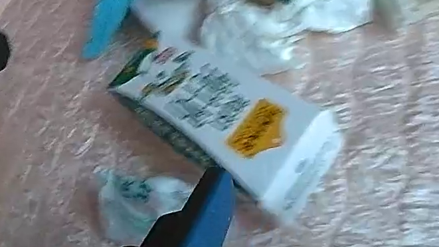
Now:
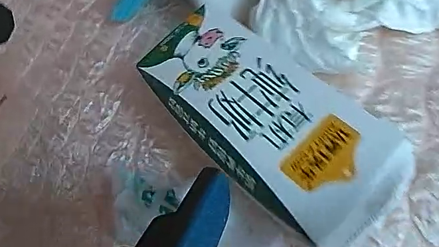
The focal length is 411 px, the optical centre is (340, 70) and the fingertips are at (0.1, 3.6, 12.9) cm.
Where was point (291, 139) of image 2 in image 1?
[233, 121]
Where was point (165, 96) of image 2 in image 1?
[133, 106]
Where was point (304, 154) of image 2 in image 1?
[244, 131]
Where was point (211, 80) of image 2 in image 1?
[168, 87]
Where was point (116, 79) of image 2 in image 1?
[94, 106]
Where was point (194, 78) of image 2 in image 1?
[155, 88]
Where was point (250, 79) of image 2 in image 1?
[199, 81]
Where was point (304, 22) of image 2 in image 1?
[241, 34]
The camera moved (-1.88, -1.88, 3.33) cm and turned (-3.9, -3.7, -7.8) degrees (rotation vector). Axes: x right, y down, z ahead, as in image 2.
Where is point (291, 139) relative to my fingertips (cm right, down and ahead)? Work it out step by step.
In image 1: (233, 121)
Lens distortion: small
With the camera's turn undone = (233, 121) rotated by (3.9, 3.7, 7.8) degrees = (257, 79)
Disparity in y = 79 − 139 = -60 px
Pixels from centre = 79 − 70 = 9 px
Depth = (focal length × move down − pixels from centre × move ahead) ÷ disparity = (411 × (-1.88) − 9 × 3.33) ÷ (-60) = (-772.68 − 29.97) ÷ (-60) = -802.65 ÷ (-60) = 13.4 cm
Right of the camera = (x − centre x) × depth ÷ focal length = (291 − 340) × 13.4 ÷ 411 = -1.6 cm
Down from the camera = (y − centre y) × depth ÷ focal length = (139 − 70) × 13.4 ÷ 411 = 2.2 cm
From the fingertips = (right, down, depth) − fingertips = (-1.6, 2.2, 13.4) − (0.1, 3.6, 12.9) = (-1.7, -1.4, 0.5) cm
Between the fingers? maybe
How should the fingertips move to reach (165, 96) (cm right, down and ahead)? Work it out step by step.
In image 1: (133, 106)
Lens distortion: noticeable, but triangulation still works here
With the camera's turn undone = (133, 106) rotated by (3.9, 3.7, 7.8) degrees = (164, 52)
Disparity in y = 52 − 96 = -44 px
Pixels from centre = 52 − 70 = -18 px
Depth = (focal length × move down − pixels from centre × move ahead) ÷ disparity = (411 × (-1.88) − (-18) × 3.33) ÷ (-44) = (-772.68 − (-59.94)) ÷ (-44) = -712.74 ÷ (-44) = 16.2 cm
Right of the camera ≈ -7.4 cm
Down from the camera ≈ 1.1 cm
From the fingertips = (right, down, depth) − fingertips = (-7.4, 1.1, 16.2) − (0.1, 3.6, 12.9) = (-7.5, -2.5, 3.3) cm
Between the fingers? no
